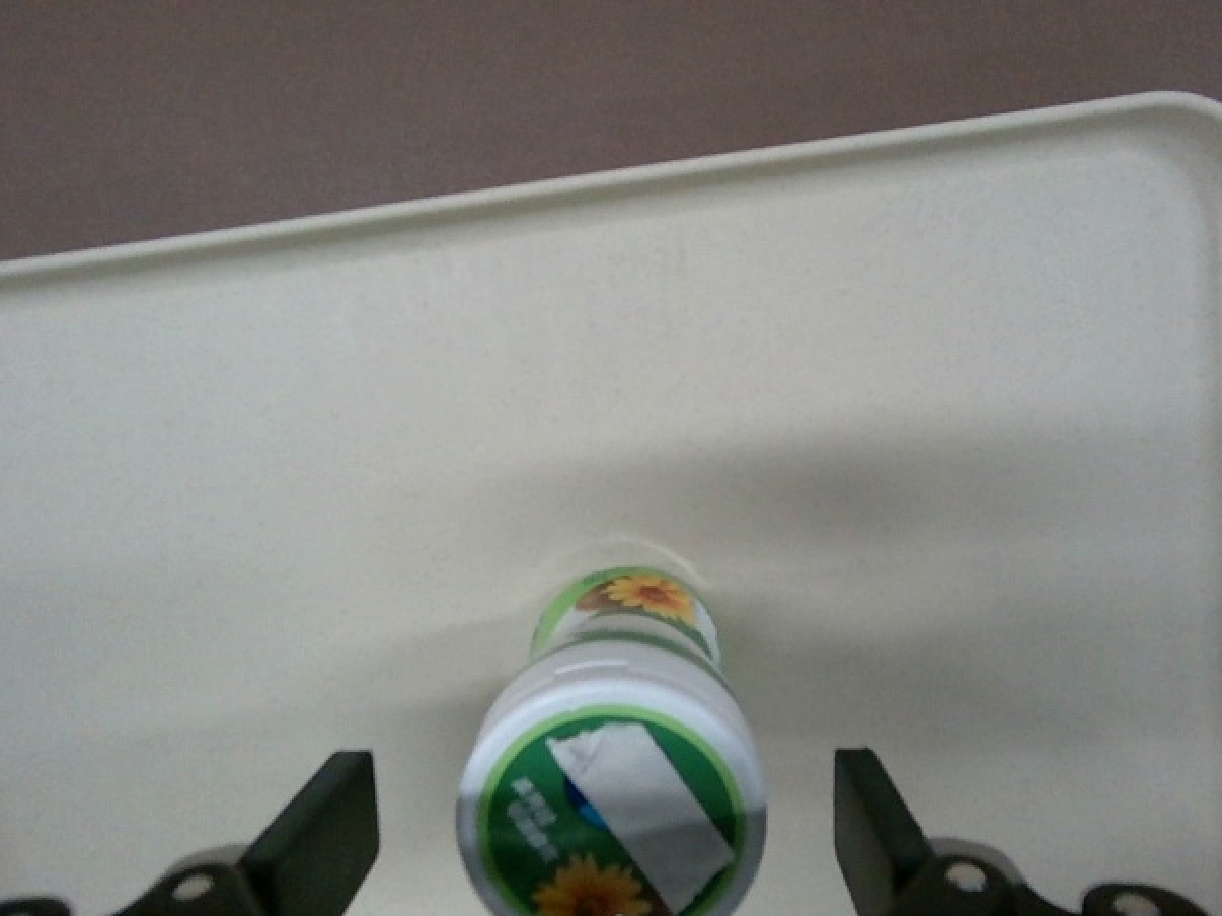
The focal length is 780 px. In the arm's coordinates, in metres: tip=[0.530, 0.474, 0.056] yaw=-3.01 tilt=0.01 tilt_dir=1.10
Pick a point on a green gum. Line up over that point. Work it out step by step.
Green gum: at (615, 813)
Spot straight below the gripper: (609, 755)
Offset right in the picture ≈ 0.003 m
Offset up in the picture ≈ 0.002 m
Picture right, in the arm's axes = (cos(yaw), sin(yaw)) = (cos(-3.01), sin(-3.01)) = (-0.991, -0.131)
Picture up, in the arm's axes = (-sin(yaw), cos(yaw)) = (0.131, -0.991)
Move = offset right × picture right + offset up × picture up = 0.003 × (-0.991, -0.131) + 0.002 × (0.131, -0.991) = (-0.003, -0.002) m
Goal = tip + move = (0.530, 0.474) + (-0.003, -0.002) = (0.527, 0.472) m
Distance to move = √((-0.003)² + (-0.002)²) = 0.004 m
Lined up before moving (within 0.02 m)? 0.004 < 0.02, so yes
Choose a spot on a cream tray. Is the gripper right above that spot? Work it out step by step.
Cream tray: at (971, 408)
Spot straight below the gripper: (609, 755)
Offset right in the picture ≈ 0.094 m
Offset up in the picture ≈ 0.065 m
Picture right, in the arm's axes = (cos(yaw), sin(yaw)) = (cos(-3.01), sin(-3.01)) = (-0.991, -0.131)
Picture up, in the arm's axes = (-sin(yaw), cos(yaw)) = (0.131, -0.991)
Move = offset right × picture right + offset up × picture up = 0.094 × (-0.991, -0.131) + 0.065 × (0.131, -0.991) = (-0.085, -0.077) m
Goal = tip + move = (0.530, 0.474) + (-0.085, -0.077) = (0.445, 0.397) m
Distance to move = √((-0.085)² + (-0.077)²) = 0.115 m
Lined up (within 0.02 m)? 0.115 ≥ 0.02, so no
